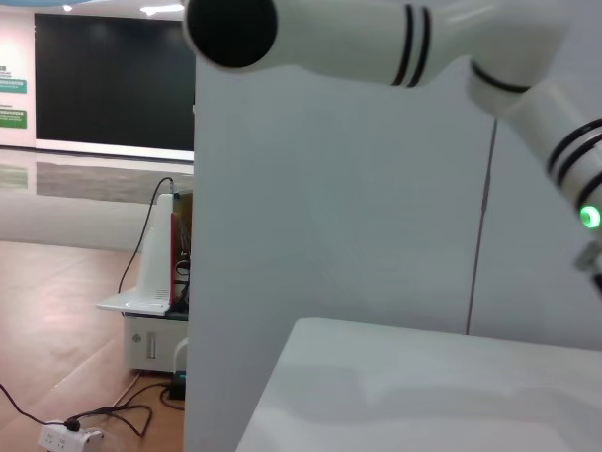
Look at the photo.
Now determine: the spot at pixel (x=245, y=406) or the spot at pixel (x=266, y=442), which is farther from the camera?
the spot at pixel (x=245, y=406)
how far the spot at pixel (x=141, y=153) from the spot at pixel (x=245, y=406)
about 422.8 centimeters
The spot at pixel (x=370, y=224) is how far from the camera?
about 73.8 centimeters
